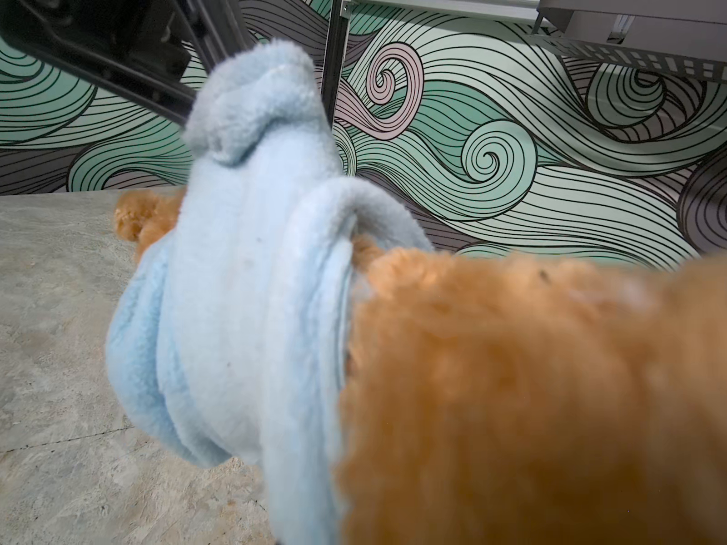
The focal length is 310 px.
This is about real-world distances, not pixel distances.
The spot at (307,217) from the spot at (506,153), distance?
56.6 cm.
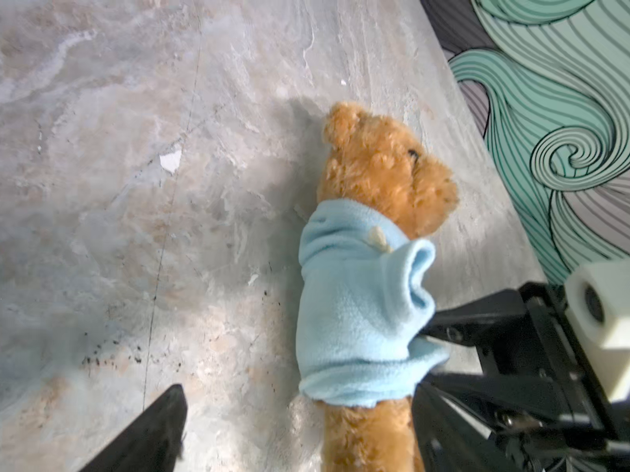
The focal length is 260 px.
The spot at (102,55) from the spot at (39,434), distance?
24.8 cm.
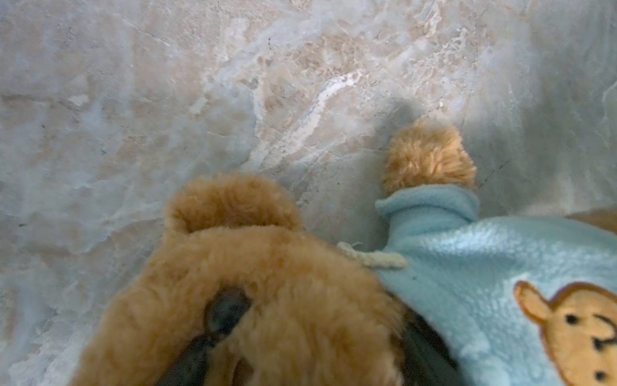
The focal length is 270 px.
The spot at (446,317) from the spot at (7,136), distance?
19.0 cm.
